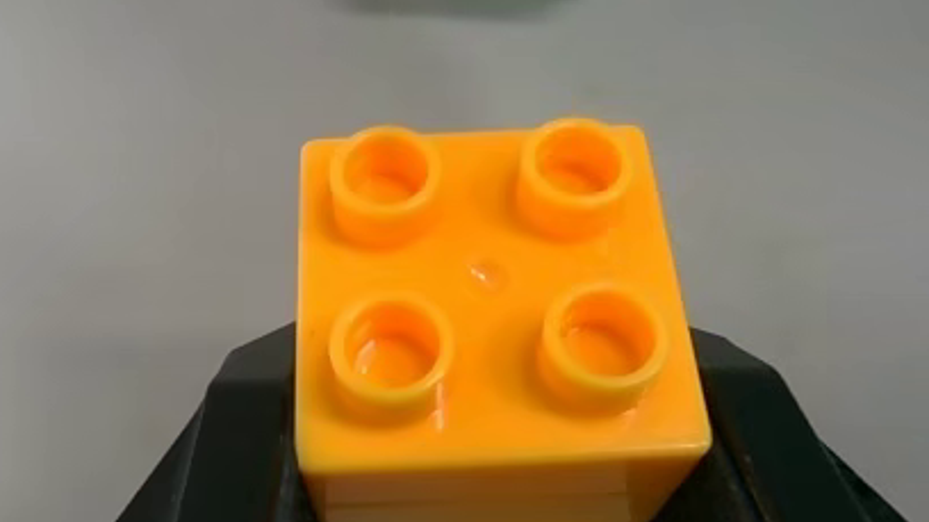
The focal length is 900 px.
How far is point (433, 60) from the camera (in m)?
0.15
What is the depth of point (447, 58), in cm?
14.9
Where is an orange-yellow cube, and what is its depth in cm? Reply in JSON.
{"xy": [492, 333], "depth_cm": 7.4}
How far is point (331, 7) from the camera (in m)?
0.15
